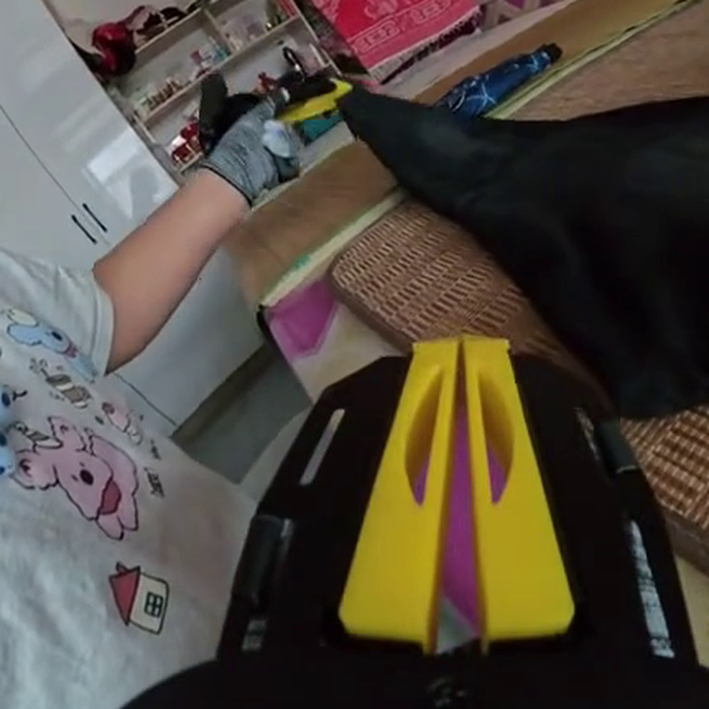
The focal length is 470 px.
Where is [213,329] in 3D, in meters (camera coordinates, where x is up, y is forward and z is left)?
(0.147, 2.894, 0.880)

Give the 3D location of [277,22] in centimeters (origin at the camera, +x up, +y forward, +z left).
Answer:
(228.9, 285.2, 66.3)

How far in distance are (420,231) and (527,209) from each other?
0.222 metres

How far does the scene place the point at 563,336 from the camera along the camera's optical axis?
12.41 inches

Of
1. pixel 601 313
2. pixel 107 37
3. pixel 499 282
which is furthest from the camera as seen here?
pixel 107 37

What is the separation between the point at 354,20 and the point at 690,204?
3.116 meters

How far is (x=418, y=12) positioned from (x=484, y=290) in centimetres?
308.5

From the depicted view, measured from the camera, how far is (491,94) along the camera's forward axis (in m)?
0.909

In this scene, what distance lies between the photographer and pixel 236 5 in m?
2.777

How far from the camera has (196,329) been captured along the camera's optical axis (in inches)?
111.98

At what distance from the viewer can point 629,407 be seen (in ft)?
0.779

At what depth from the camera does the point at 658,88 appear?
529 millimetres

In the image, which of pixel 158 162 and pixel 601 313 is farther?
pixel 158 162

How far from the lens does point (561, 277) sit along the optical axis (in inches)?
13.53

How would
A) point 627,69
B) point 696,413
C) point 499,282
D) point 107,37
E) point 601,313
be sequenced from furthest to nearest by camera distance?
point 107,37
point 627,69
point 499,282
point 601,313
point 696,413

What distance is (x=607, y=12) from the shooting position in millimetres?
1166

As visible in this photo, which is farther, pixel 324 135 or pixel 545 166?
pixel 324 135

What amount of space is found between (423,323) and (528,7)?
3.035 meters

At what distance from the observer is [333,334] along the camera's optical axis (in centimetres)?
57.4

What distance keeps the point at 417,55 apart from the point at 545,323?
3.105 meters

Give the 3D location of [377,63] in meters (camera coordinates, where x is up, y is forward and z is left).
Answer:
(1.882, 2.738, -0.065)

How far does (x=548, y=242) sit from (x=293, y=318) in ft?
1.343

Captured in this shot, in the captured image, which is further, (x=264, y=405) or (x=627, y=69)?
(x=264, y=405)
